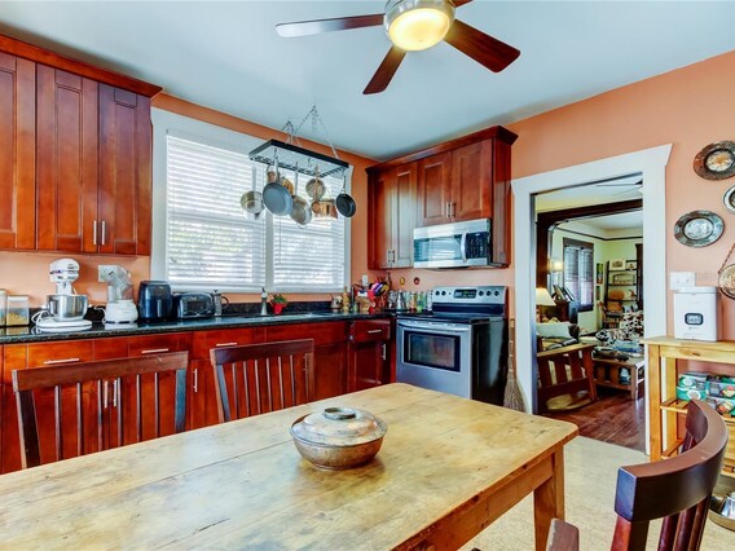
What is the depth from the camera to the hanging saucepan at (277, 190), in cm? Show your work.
Edges: (277, 171), (277, 215)
Physical span across the view ≈ 30.7 cm
Span in pixels = 215 − 171 = 44 px
Focal length ≈ 390 px
Depth = focal length × physical span / span in pixels = 390 × 30.7 / 44 = 272.1 cm
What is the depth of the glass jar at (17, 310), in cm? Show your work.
Edges: (17, 295), (17, 326)
Physical span across the view ≈ 18.7 cm
Span in pixels = 326 − 295 = 31 px
Depth = focal length × physical span / span in pixels = 390 × 18.7 / 31 = 235.3 cm
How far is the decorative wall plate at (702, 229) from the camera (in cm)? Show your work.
Edges: (673, 229), (724, 229)
Physical span across the view ≈ 32.2 cm
Span in pixels = 724 − 673 = 51 px
Depth = focal length × physical span / span in pixels = 390 × 32.2 / 51 = 246.2 cm
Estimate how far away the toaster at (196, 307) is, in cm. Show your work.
Edges: (172, 305), (214, 305)
Physical span across the view ≈ 31.0 cm
Span in pixels = 214 − 172 = 42 px
Depth = focal length × physical span / span in pixels = 390 × 31.0 / 42 = 287.9 cm
